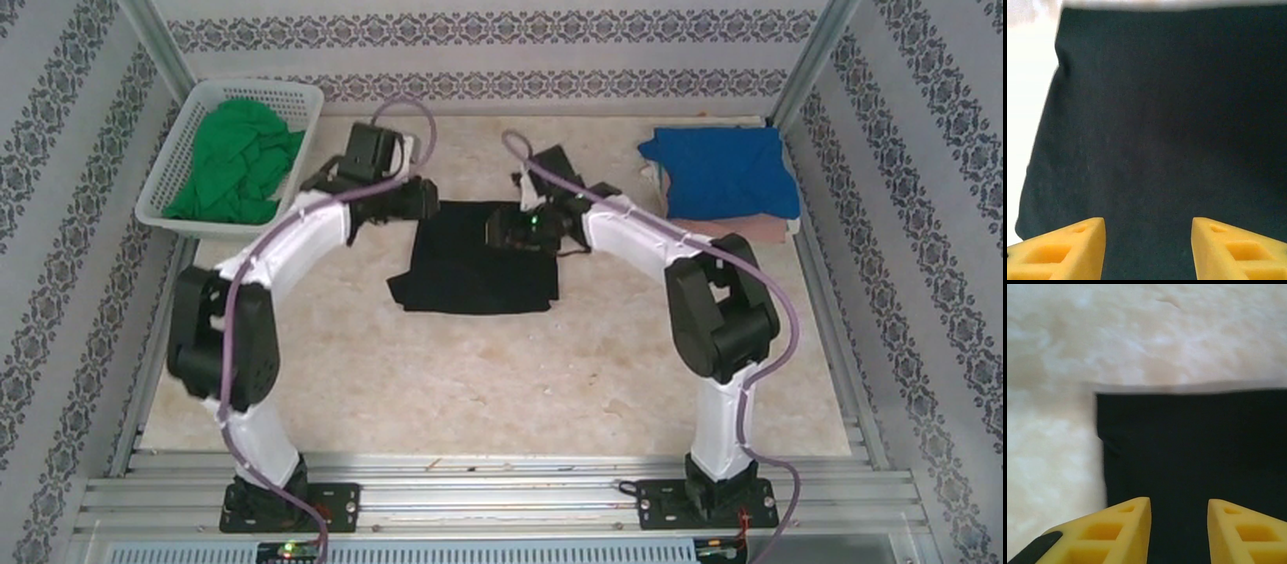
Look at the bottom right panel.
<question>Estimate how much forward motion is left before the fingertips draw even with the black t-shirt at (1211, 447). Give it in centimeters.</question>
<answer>Around 14.3 cm forward.</answer>
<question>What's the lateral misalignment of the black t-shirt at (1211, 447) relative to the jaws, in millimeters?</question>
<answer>About 34 mm to the right.</answer>
